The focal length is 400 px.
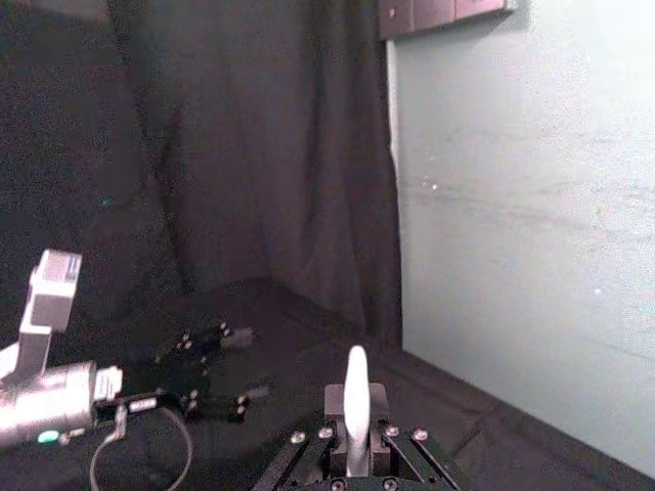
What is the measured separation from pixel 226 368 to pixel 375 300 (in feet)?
1.536

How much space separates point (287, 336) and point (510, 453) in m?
0.368

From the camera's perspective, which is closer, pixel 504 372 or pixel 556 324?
pixel 556 324

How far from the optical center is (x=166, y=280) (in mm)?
818

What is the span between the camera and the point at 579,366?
70.8cm

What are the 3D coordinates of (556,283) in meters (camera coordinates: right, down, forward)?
(0.403, 0.067, 0.704)

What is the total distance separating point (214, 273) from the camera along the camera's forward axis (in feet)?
2.870

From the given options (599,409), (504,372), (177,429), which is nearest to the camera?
(177,429)

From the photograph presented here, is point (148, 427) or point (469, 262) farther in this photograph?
point (469, 262)

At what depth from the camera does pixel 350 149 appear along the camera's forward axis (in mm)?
881

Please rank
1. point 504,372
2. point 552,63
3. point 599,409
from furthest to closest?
point 504,372
point 599,409
point 552,63

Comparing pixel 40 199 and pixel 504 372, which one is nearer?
pixel 40 199

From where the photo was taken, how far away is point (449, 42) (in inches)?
29.15

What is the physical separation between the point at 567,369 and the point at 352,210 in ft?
1.738

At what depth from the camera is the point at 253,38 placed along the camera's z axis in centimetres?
75.7

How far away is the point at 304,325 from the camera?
69.4 cm

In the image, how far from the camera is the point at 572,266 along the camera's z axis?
2.215 ft

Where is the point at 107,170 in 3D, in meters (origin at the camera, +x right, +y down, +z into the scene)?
(-0.380, -0.132, 0.695)

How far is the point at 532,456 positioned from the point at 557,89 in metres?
0.532

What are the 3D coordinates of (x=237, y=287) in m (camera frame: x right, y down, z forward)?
(-0.191, 0.090, 0.866)

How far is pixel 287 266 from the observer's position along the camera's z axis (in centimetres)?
94.2

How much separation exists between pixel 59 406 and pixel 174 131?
54.1 cm

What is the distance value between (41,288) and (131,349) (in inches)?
18.19
